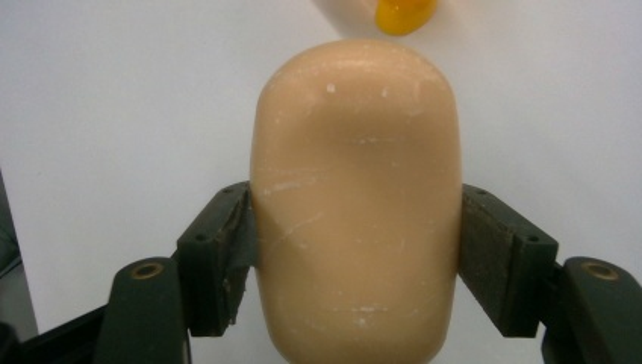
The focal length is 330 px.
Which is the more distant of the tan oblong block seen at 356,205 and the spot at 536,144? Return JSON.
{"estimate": "spot at 536,144"}

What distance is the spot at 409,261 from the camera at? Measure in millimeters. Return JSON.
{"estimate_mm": 77}

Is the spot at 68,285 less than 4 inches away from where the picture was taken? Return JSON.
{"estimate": false}

